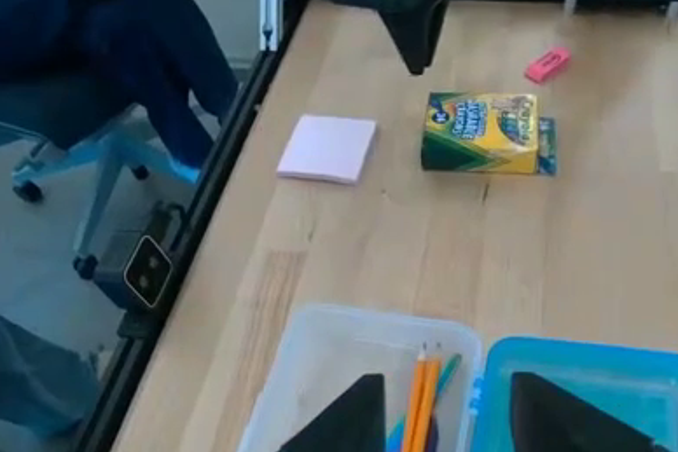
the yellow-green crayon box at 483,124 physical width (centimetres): 9.7
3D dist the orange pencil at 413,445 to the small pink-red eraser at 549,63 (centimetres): 41.7
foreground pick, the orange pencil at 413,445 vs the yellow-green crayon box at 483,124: orange pencil
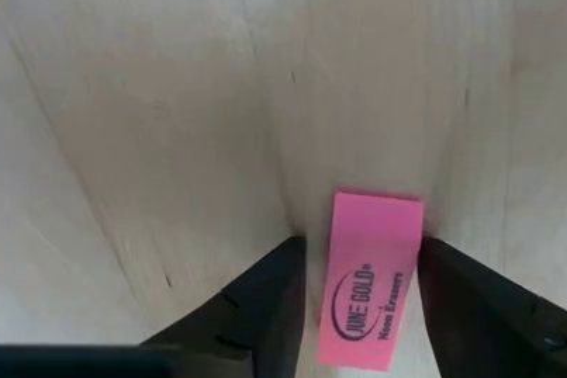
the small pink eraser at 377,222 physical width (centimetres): 1.8
